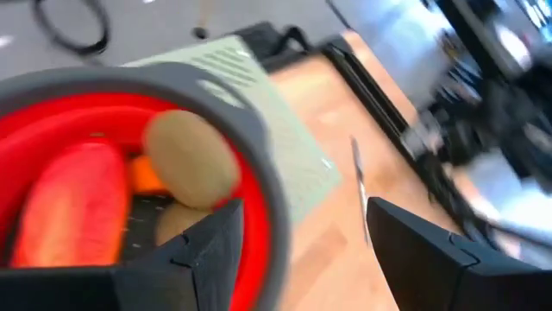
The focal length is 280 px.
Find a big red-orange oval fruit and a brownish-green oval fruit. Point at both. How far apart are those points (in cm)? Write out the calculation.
Big red-orange oval fruit: at (75, 208), depth ≈ 15.8 cm
Brownish-green oval fruit: at (194, 164), depth ≈ 17.8 cm
Gap across the image ≈ 6.7 cm
Depth gap = 17.8 - 15.8 = 2.0 cm
Straight-line distance = sqrt(gap across the image^2 + depth gap^2) = sqrt(6.7^2 + 2.0^2) = 7.0 cm
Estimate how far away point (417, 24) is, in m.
3.13
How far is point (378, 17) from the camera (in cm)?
276.5
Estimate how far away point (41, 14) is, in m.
1.21
